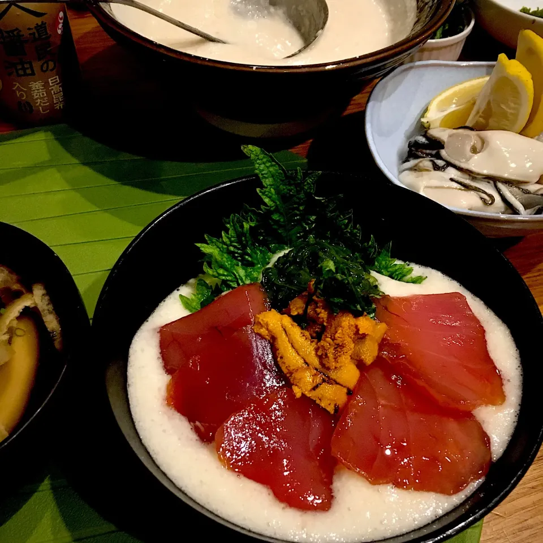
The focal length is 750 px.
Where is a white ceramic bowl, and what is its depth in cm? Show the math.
Pixel: (443, 46)
Opposite edges: (404, 63), (473, 29)
Apparent size = √((473 - 404)² + (63 - 29)²) = 77 px
True size ≈ 4.3 cm
Distance from the camera = focal length · true size / apparent size = 750 · 4.3 / 77 = 41.9 cm
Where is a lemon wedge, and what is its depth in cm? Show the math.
Pixel: (504, 98)
Opposite edges: (489, 129), (520, 63)
Apparent size = √((520 - 489)² + (129 - 63)²) = 73 px
True size ≈ 3.5 cm
Distance from the camera = focal length · true size / apparent size = 750 · 3.5 / 73 = 36.0 cm
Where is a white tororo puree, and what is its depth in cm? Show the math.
Pixel: (348, 488)
Opposite edges: (147, 448), (509, 434)
Apparent size = √((509 - 147)² + (448 - 434)²) = 362 px
True size ≈ 12.5 cm
Distance from the camera = focal length · true size / apparent size = 750 · 12.5 / 362 = 25.9 cm
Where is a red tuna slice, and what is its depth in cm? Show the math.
Pixel: (408, 437)
Opposite edges: (345, 409), (486, 471)
Apparent size = √((486 - 345)² + (471 - 409)²) = 154 px
True size ≈ 5.3 cm
Distance from the camera = focal length · true size / apparent size = 750 · 5.3 / 154 = 25.8 cm
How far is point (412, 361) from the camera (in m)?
0.27
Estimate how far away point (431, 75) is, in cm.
39.0
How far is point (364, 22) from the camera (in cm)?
39.7
